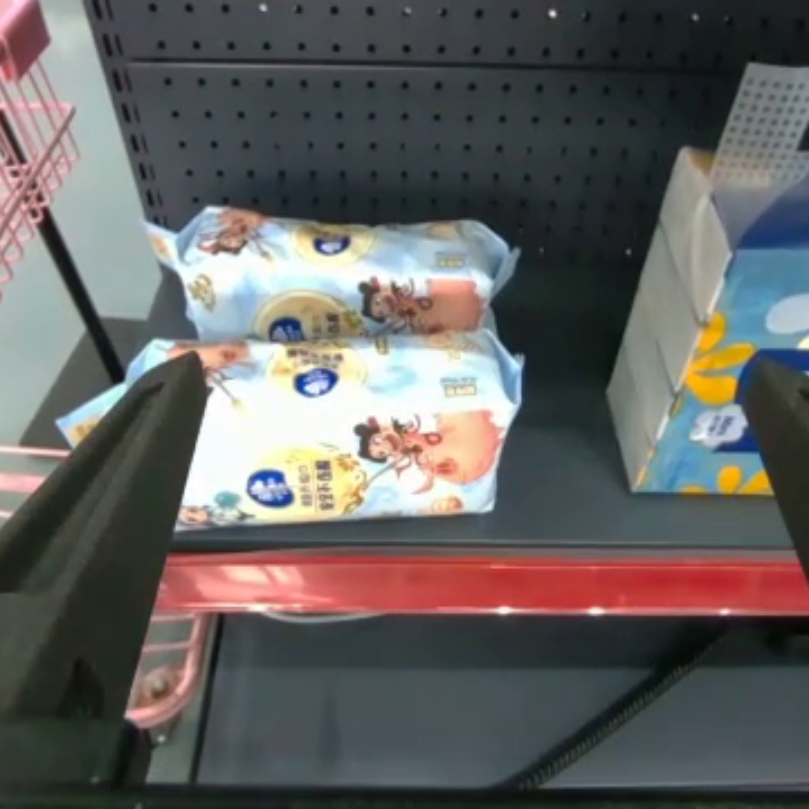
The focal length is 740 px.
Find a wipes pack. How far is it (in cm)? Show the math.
Location: (291, 279)
Edge pixels: (180, 274), (508, 274)
Apparent span = 508 − 180 = 328 px
Actual span ≈ 22.1 cm
Depth = focal length × actual span / apparent span = 740 × 22.1 / 328 = 49.9 cm
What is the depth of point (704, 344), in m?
0.387
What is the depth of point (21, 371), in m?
1.200
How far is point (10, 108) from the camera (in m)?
0.482
